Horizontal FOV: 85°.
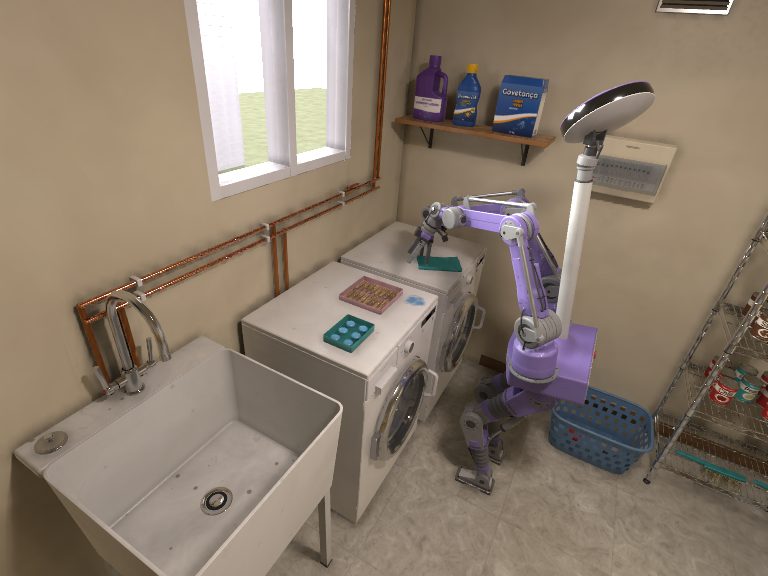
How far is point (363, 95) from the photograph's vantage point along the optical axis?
6.119 feet

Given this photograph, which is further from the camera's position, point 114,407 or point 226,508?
point 226,508

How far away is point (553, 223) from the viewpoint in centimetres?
214.2

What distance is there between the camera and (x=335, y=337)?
4.790ft

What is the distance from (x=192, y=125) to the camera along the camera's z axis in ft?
3.834

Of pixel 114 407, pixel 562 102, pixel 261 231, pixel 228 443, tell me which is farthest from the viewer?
pixel 562 102

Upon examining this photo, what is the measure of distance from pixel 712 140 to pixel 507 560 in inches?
75.03

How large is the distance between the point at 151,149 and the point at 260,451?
98.9cm

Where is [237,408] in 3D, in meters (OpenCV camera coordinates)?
(-0.522, 0.429, 1.485)

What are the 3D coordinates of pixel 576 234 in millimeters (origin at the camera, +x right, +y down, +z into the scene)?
(633, -176, 1370)

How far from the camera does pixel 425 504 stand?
1874mm

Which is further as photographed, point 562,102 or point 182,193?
point 562,102

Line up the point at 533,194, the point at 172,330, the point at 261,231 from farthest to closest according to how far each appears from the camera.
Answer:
the point at 533,194 → the point at 261,231 → the point at 172,330

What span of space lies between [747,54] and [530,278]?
1234 millimetres

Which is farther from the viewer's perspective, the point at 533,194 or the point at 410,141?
the point at 410,141

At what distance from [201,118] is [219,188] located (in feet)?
0.699

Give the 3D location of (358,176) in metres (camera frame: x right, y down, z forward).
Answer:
(-0.125, -0.545, 2.038)

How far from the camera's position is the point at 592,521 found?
186.4 centimetres

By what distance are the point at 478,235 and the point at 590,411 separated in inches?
48.38

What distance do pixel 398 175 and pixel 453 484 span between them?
65.66 inches

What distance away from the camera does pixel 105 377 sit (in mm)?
1142

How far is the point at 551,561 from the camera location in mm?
1703

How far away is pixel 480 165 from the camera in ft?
7.214
